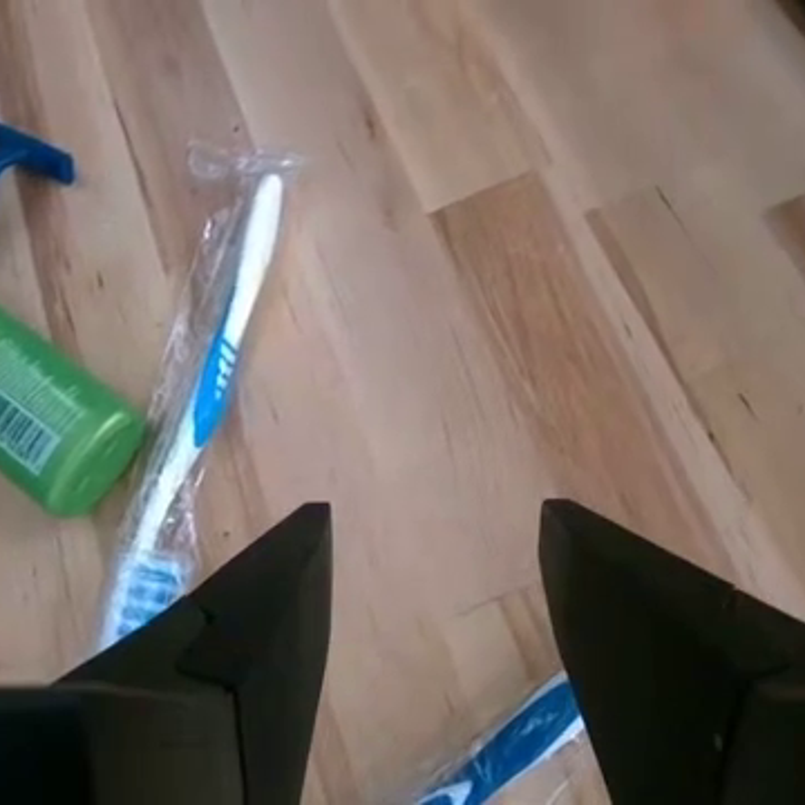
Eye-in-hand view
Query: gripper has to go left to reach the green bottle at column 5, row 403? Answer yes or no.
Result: Yes.
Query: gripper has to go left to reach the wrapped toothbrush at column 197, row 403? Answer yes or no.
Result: Yes.
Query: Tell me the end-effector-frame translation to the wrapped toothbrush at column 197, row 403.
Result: 65 mm to the left; 21 mm down; 106 mm forward.
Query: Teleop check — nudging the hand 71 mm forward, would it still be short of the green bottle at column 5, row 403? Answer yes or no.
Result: Yes.
